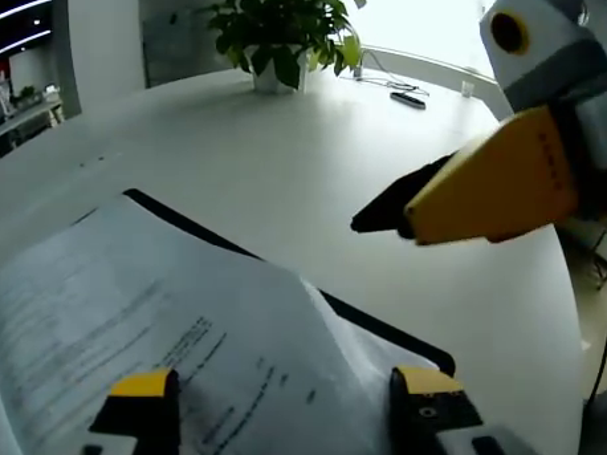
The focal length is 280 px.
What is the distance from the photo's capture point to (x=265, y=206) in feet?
0.782

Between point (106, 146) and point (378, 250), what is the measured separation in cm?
44.1

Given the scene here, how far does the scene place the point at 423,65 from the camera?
164.9cm

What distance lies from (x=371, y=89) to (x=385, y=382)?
34.41 inches

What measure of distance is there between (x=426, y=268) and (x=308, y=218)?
101 mm

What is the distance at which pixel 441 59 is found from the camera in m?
1.600

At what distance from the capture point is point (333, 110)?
1.681 feet

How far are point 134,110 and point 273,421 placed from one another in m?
0.722

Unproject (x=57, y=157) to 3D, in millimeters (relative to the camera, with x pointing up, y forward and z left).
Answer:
(142, 357, 451)

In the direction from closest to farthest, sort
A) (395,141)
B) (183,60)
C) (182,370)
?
(182,370), (395,141), (183,60)

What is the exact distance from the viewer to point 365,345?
12.9 centimetres

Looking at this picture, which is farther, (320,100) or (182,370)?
(320,100)

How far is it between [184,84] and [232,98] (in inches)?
16.63

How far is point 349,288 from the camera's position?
17.2 centimetres

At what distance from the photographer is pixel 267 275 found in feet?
0.533

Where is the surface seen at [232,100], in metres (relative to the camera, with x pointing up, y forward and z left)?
(0.289, 0.570, 0.154)

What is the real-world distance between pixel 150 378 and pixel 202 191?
0.198 m

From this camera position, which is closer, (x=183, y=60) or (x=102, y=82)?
(x=102, y=82)

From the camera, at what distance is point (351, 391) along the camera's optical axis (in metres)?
0.105

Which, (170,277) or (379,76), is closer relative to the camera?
(170,277)

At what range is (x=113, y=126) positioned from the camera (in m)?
0.459

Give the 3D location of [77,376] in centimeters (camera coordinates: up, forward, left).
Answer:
(-7.7, 9.5, 11.8)

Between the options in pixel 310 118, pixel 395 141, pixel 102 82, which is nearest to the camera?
pixel 395 141
